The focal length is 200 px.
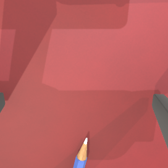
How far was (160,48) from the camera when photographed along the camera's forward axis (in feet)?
0.354

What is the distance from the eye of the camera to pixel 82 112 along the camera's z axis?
12.6 cm

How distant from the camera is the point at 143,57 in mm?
110

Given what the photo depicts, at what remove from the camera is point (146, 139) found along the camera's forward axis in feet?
0.441

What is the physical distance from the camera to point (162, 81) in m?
0.116
